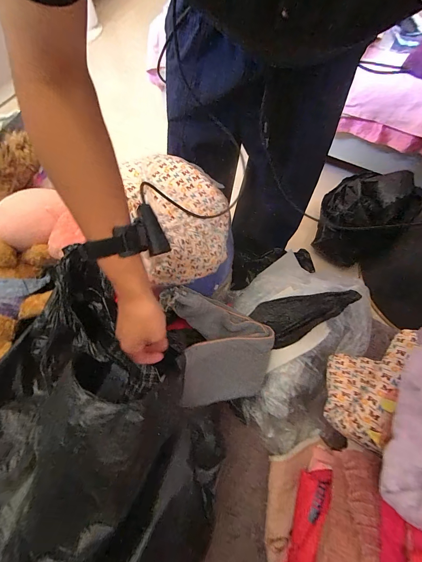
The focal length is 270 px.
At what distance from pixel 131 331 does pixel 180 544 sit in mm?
344

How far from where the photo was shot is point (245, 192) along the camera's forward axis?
62.0 cm

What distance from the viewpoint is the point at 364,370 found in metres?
0.547

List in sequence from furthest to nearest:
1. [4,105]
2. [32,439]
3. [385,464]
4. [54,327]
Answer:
[4,105], [54,327], [32,439], [385,464]

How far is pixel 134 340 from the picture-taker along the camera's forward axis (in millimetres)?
357

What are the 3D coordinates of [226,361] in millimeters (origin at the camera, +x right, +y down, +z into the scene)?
(32, 167, 557)

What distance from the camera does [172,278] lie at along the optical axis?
1.636 ft

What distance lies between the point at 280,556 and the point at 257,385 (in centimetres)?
28.8

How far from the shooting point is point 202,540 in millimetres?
426

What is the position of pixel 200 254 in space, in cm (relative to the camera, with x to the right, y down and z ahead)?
(-1.9, -4.9, 48.9)

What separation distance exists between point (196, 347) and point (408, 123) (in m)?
1.068

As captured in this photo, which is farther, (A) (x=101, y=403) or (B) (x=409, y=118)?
(B) (x=409, y=118)

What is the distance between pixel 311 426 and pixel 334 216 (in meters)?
0.769

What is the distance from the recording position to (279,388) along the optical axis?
0.580 m

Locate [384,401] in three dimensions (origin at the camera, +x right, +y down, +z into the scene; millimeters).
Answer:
(282, 196, 436)

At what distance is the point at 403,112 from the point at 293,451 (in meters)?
1.122

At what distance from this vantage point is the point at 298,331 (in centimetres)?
61.0

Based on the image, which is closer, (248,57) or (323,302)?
(248,57)

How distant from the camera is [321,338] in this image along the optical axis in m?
0.617

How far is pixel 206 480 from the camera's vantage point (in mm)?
462

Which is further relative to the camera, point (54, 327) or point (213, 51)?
point (54, 327)

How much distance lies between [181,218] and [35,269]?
463 millimetres

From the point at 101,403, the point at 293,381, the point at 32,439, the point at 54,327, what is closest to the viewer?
the point at 101,403
